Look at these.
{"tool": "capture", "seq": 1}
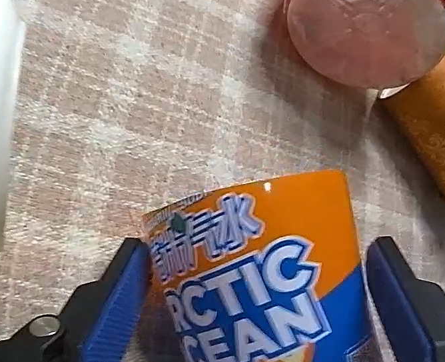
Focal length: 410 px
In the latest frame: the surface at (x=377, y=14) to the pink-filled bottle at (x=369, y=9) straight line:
5 mm
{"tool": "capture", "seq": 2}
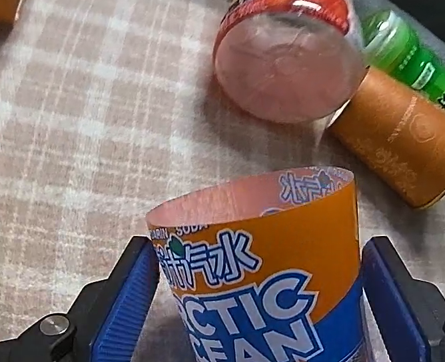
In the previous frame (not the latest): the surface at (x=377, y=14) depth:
163 mm
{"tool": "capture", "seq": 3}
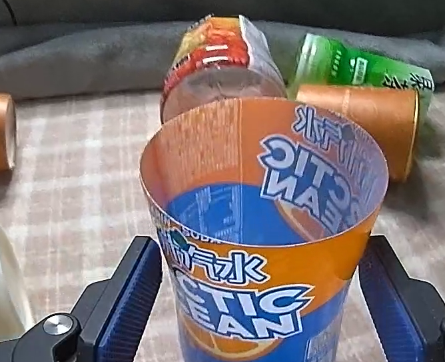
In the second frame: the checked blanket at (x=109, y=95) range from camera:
212 mm
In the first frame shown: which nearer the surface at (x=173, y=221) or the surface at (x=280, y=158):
The surface at (x=173, y=221)
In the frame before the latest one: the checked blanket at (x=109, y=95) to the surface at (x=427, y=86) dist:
218 mm
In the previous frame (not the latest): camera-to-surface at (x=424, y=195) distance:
239 mm
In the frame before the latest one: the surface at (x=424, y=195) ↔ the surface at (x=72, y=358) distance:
229 mm
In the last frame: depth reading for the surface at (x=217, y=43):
256 mm
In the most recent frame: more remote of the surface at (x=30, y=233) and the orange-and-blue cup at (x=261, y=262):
The surface at (x=30, y=233)
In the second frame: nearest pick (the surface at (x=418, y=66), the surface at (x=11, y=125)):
The surface at (x=11, y=125)
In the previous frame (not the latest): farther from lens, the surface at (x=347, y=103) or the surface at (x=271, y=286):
The surface at (x=347, y=103)
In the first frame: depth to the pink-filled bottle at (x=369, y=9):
161 mm
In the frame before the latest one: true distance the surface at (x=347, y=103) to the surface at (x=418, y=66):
79 mm
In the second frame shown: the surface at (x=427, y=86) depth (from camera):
267 mm
